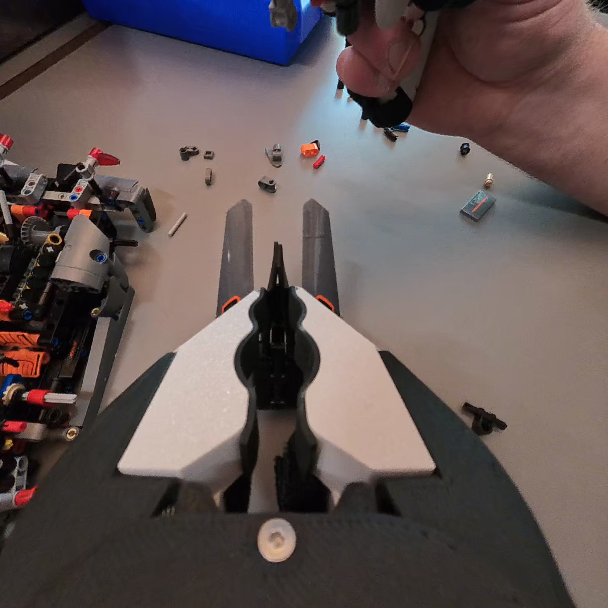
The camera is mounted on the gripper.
Operator: Which is farther out, the point at (x=58, y=366) or the point at (x=294, y=38)?
A) the point at (x=294, y=38)
B) the point at (x=58, y=366)
Robot: A) the point at (x=294, y=38)
Operator: Which is farther out, the point at (x=80, y=413) or the point at (x=162, y=84)?
A) the point at (x=80, y=413)
B) the point at (x=162, y=84)
Robot: B) the point at (x=162, y=84)
Operator: Which is farther out, the point at (x=237, y=81) or the point at (x=67, y=338)?
A) the point at (x=67, y=338)
B) the point at (x=237, y=81)
Robot: B) the point at (x=237, y=81)
Operator: For this image, is the point at (x=16, y=141) less than 0.1 metres away from the camera?
A) Yes
B) No
Robot: B) No
Operator: From the point at (x=80, y=413), how far is the point at (x=58, y=366)?
A) 0.055 metres
B) 0.035 metres
Robot: B) 0.035 metres
